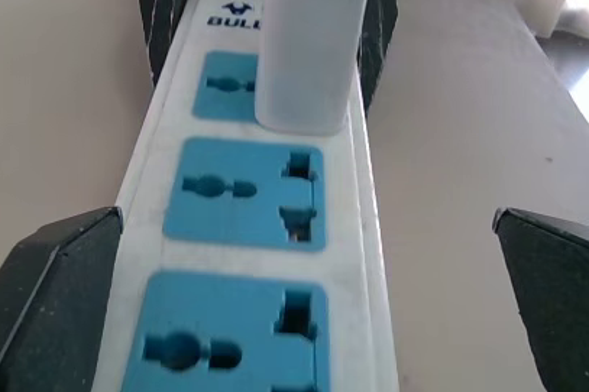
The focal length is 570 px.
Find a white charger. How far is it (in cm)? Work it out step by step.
Location: (319, 9)
Edge pixels: (262, 11), (361, 18)
Size in the image = √((361 − 262)² + (18 − 11)²) = 99 px
Physical size ≈ 2.3 cm
Distance = focal length × physical size ÷ size in the image = 570 × 2.3 ÷ 99 = 13.2 cm
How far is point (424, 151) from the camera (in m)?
0.200
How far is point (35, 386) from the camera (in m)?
0.066
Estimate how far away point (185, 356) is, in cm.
9.8
